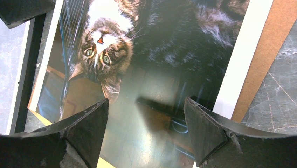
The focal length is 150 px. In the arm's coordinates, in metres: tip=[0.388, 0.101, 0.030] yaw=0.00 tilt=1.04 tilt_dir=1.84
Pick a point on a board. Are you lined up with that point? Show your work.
Board: at (269, 52)
Spot straight below the gripper: (154, 101)
Gap right in the picture ≈ 0.107 m
Gap up in the picture ≈ 0.042 m
Picture right, in the arm's axes = (cos(yaw), sin(yaw)) = (cos(0.00), sin(0.00)) = (1.000, 0.000)
Picture up, in the arm's axes = (-sin(yaw), cos(yaw)) = (0.000, 1.000)
Move = gap right × picture right + gap up × picture up = 0.107 × (1.000, 0.000) + 0.042 × (0.000, 1.000) = (0.107, 0.042) m
New position = tip + move = (0.388, 0.101) + (0.107, 0.042) = (0.495, 0.143) m
Length of the move = √(0.107² + 0.042²) = 0.115 m
Lined up (within 0.02 m)? 0.115 ≥ 0.02, so no
